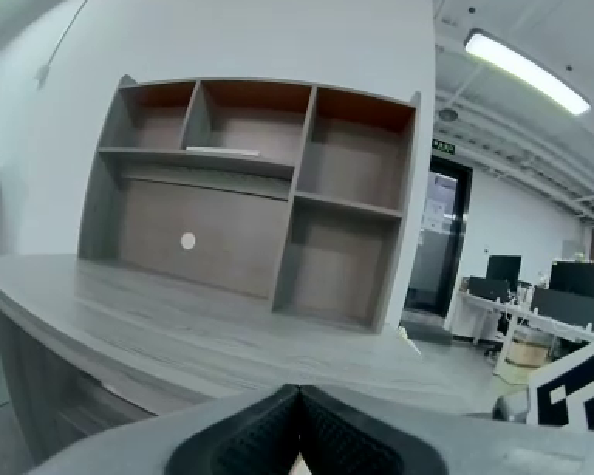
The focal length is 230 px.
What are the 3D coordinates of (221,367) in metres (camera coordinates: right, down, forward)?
(-0.087, 0.147, 0.234)

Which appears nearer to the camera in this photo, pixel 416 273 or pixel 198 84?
pixel 198 84

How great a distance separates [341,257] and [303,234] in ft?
0.39

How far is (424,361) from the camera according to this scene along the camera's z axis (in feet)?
1.16

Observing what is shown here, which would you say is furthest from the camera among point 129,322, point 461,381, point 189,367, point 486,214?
point 486,214

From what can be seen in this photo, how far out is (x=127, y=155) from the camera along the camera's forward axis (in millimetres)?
588

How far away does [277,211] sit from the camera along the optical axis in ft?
2.11

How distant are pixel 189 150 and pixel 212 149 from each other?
0.204 feet

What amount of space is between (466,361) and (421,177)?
286.9 cm

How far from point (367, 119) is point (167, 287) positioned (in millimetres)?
683

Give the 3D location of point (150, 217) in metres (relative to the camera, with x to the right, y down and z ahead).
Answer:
(-0.457, -0.073, 0.671)

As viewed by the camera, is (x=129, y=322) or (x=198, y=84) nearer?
(x=129, y=322)

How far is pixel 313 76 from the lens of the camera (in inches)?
26.22

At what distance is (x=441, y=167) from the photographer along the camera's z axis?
10.851 feet

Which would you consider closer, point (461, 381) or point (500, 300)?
point (461, 381)

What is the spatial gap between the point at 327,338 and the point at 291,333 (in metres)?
0.07

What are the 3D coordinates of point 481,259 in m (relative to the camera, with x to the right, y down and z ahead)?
(2.903, 0.257, 3.109)

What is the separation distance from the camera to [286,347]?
1.079ft

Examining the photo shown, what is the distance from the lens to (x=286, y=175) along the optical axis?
1.959 ft

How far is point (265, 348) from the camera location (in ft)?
1.01

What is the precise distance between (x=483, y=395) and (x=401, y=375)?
219.9 cm

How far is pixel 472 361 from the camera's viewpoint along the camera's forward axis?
2.23 meters

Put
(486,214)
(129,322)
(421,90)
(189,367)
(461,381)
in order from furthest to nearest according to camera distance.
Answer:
1. (486,214)
2. (461,381)
3. (421,90)
4. (129,322)
5. (189,367)
